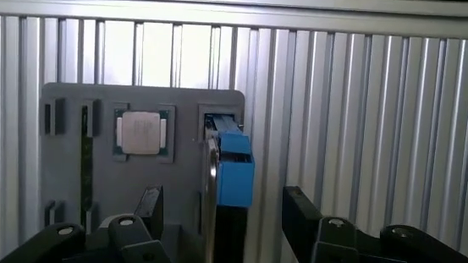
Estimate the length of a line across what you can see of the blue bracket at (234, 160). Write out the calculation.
True size ≈ 2.1 cm
Edge pixels: (219, 162), (253, 159)
Size in pixels = √((253 - 219)² + (162 - 159)²) = 34 px
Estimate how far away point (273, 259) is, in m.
0.36
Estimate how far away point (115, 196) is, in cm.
34.4
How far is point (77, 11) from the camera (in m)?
0.34
